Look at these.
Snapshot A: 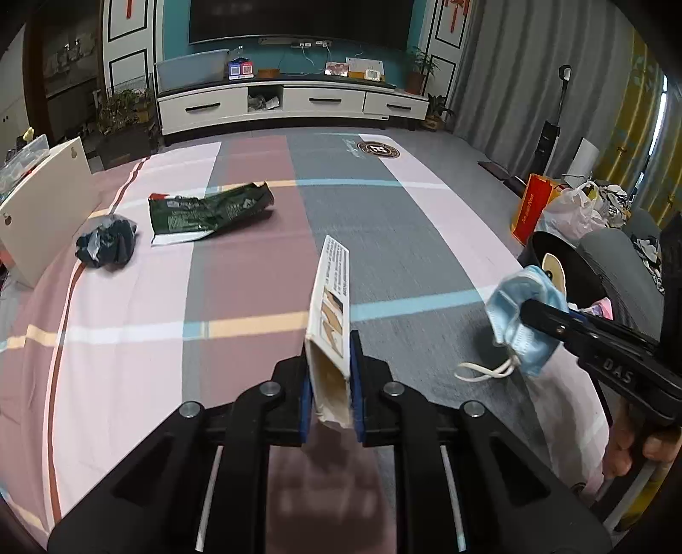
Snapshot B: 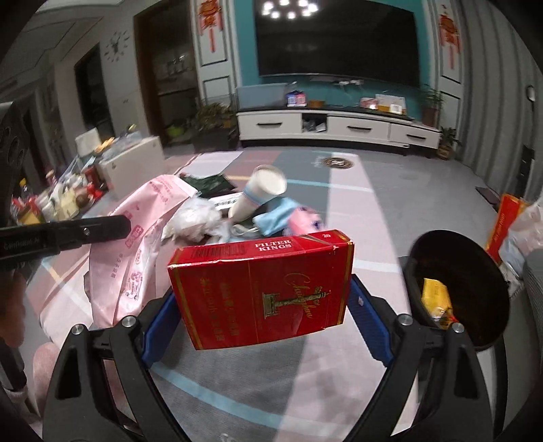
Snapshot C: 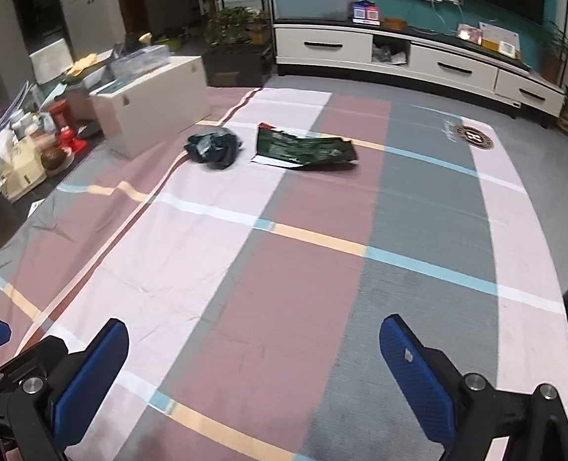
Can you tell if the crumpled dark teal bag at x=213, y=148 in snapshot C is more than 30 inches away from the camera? Nope
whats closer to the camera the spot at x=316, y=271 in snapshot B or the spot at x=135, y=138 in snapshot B The spot at x=316, y=271 in snapshot B
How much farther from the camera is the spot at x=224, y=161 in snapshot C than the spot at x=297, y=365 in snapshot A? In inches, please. 12.2 inches
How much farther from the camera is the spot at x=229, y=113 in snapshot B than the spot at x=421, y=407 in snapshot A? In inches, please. 72.3 inches
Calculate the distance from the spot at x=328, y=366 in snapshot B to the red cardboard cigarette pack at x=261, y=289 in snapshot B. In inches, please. About 5.5 inches
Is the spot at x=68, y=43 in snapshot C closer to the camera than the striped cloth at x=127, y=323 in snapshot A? Nope
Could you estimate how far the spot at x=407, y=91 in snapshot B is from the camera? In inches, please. About 58.5 inches
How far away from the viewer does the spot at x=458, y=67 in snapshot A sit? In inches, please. About 67.9 inches
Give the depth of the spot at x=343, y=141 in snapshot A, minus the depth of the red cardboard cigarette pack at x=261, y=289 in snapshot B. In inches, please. 14.3 inches
